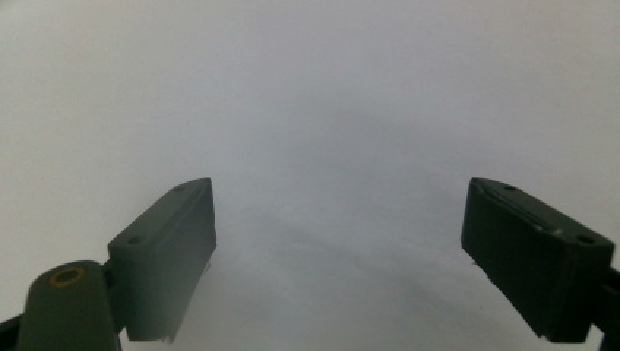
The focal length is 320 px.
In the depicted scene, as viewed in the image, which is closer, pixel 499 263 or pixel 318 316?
pixel 499 263

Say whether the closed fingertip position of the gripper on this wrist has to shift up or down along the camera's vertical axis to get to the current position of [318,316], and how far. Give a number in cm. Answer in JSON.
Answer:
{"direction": "down", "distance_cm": 4.6}

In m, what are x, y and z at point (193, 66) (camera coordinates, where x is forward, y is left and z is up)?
(0.178, 0.065, 0.061)

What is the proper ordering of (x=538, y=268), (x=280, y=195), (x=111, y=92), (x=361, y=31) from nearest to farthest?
1. (x=538, y=268)
2. (x=280, y=195)
3. (x=111, y=92)
4. (x=361, y=31)

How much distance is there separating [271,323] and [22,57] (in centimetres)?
20.0

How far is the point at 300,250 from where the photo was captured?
130 mm

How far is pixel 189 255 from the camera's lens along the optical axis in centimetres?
8.1

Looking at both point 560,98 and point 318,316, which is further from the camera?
point 560,98

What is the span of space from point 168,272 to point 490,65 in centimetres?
20.0

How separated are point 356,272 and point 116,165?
11.8 cm

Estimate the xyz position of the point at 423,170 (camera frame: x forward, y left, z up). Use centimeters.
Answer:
(15.0, -5.4, 0.2)

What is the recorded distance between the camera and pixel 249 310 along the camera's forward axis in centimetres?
11.8

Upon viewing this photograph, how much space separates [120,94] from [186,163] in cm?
6.0

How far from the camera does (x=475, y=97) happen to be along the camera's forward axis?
6.83 inches

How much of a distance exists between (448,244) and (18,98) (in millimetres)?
222

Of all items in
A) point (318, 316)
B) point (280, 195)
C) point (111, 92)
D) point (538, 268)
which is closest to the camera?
point (538, 268)

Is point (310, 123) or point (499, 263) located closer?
point (499, 263)

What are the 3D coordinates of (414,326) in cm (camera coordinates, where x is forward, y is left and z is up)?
(11.6, -3.9, -5.6)

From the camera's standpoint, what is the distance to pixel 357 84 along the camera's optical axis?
17.6 cm

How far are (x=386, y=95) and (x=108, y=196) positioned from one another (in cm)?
14.4

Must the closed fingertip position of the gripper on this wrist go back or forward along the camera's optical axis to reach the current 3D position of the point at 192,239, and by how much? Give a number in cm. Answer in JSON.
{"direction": "back", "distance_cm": 2.9}

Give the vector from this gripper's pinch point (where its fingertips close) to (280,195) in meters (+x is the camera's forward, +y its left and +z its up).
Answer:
(0.029, 0.022, -0.002)

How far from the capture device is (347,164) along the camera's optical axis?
150mm

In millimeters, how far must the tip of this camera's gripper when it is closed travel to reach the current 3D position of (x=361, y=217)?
31

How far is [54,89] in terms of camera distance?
0.167 meters

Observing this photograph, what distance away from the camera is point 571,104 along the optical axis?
0.172 metres

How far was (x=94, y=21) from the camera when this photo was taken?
0.194 metres
